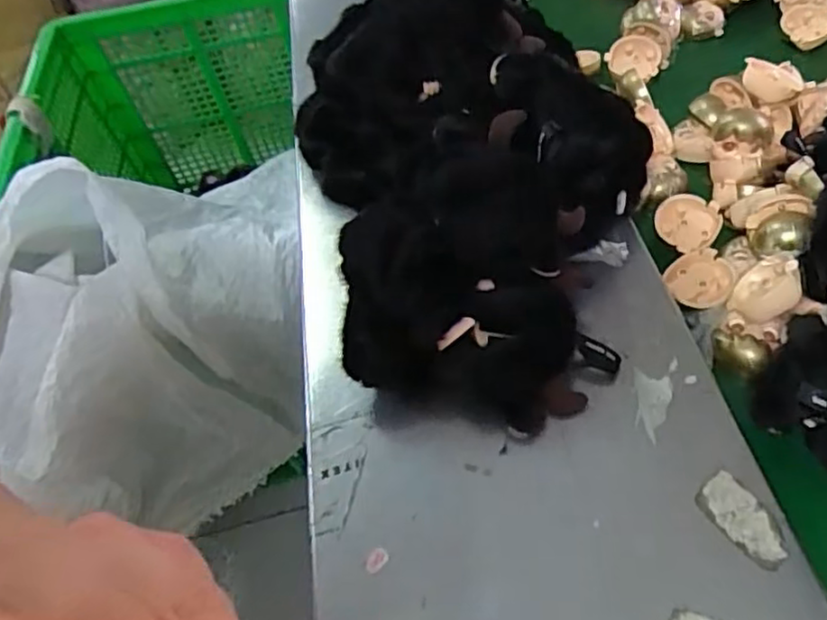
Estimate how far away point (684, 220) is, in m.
0.493
